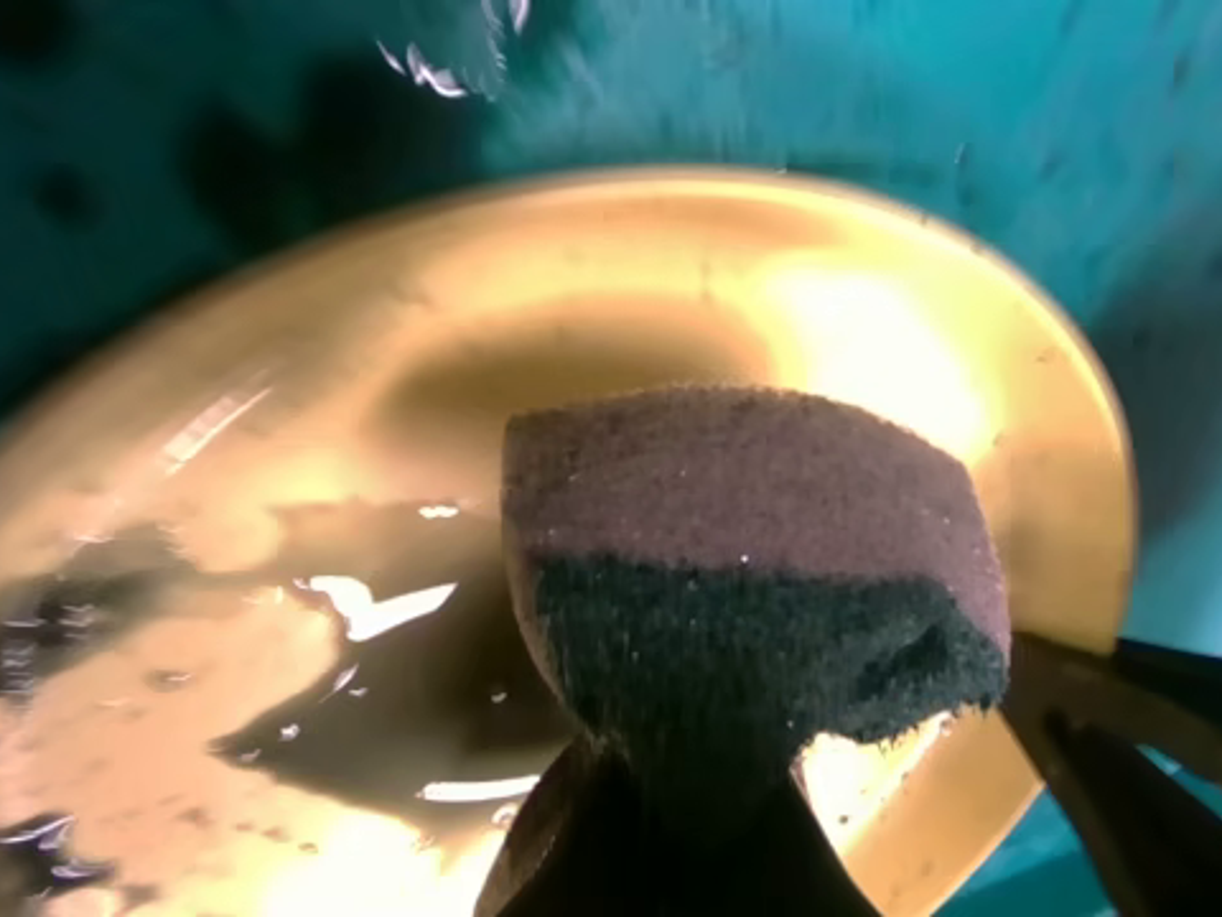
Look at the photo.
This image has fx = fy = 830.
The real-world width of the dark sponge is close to 5cm.
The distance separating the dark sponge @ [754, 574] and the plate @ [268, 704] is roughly 8cm.
